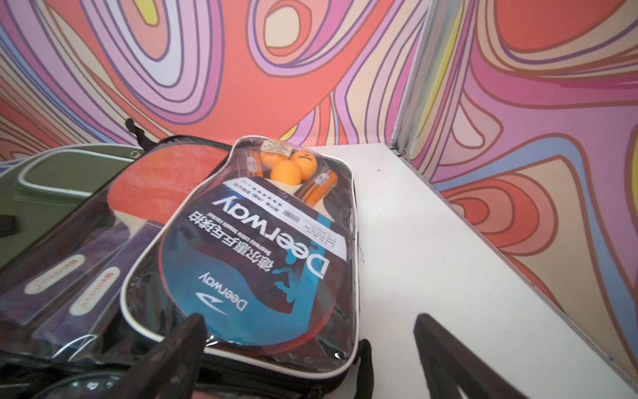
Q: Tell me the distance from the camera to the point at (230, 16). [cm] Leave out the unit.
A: 34.2
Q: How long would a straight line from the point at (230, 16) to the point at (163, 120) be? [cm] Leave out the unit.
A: 19.8
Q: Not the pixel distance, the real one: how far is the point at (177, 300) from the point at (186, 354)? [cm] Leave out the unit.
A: 7.5
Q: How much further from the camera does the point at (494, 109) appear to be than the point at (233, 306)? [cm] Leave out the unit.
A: 16.9
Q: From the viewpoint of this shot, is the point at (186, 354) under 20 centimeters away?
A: yes
